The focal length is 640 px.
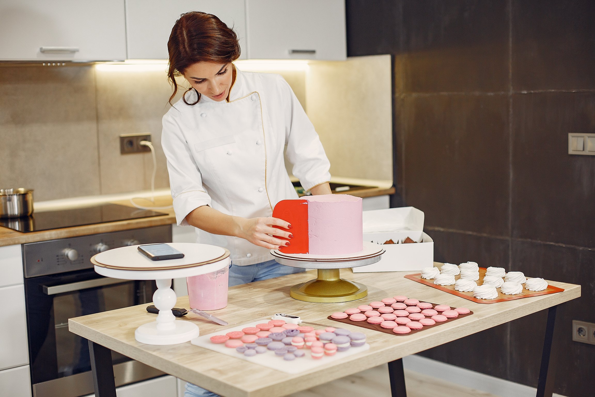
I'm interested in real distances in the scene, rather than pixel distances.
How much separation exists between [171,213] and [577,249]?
5.18 feet

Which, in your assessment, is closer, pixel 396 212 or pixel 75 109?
pixel 396 212

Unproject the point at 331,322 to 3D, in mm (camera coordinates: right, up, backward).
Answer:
(72, -265, -1359)

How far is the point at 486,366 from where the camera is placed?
278 centimetres

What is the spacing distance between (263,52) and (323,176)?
1139 millimetres

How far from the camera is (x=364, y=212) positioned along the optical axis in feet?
6.61

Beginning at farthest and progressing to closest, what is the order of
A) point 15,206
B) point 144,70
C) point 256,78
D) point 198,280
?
point 144,70 > point 15,206 > point 256,78 > point 198,280

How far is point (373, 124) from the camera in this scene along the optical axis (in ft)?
10.3

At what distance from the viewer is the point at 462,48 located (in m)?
2.72

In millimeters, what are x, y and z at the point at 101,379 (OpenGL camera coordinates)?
(-438, -404, -1422)

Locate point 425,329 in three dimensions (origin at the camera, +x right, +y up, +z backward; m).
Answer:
(0.26, -0.27, -1.31)

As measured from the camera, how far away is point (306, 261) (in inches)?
56.7

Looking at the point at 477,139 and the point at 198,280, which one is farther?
the point at 477,139

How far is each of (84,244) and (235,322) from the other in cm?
111

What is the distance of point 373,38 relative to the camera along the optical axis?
122 inches

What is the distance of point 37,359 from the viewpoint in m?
2.23

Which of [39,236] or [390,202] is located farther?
[390,202]

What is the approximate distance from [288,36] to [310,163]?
119 cm

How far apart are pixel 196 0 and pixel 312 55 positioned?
2.09ft

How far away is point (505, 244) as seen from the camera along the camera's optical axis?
2.65 metres

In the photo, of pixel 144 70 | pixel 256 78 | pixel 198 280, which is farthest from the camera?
pixel 144 70

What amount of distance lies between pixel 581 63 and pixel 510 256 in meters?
0.81

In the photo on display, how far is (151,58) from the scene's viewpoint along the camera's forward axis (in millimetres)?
2584
